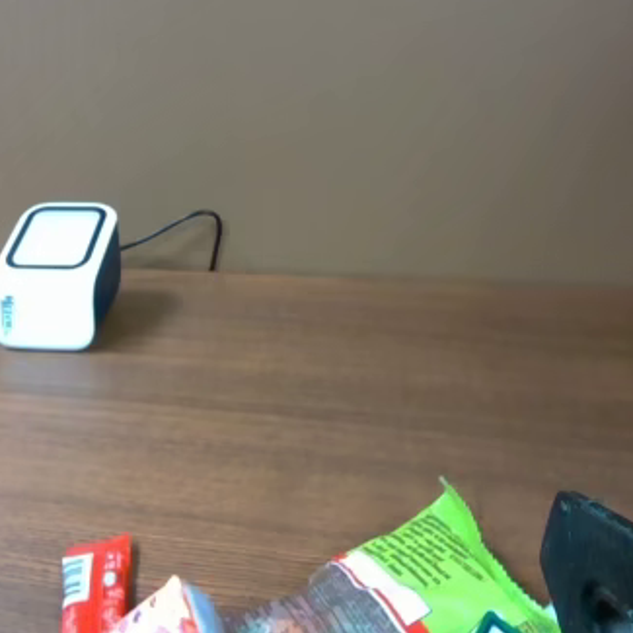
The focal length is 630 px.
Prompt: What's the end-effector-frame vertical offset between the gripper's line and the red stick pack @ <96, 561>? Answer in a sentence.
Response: Seen from the wrist camera, the red stick pack @ <96, 561> sits off the gripper axis vertically, at 17.7 cm down.

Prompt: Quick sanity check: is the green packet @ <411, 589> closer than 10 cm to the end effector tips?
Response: No.

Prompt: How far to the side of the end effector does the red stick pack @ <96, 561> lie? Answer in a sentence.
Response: The side-to-side move that centers the gripper on the red stick pack @ <96, 561> is 7.1 cm left.

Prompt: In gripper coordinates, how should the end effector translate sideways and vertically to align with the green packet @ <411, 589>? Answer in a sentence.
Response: To line the gripper up with the green packet @ <411, 589> in its own frame, it should move 7.2 cm right and 15.5 cm down.

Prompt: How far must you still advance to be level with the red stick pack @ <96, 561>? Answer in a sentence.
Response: Ignoring sideways offset, the red stick pack @ <96, 561> is ahead of the fingertips along the gripper's axis by 15.1 cm.

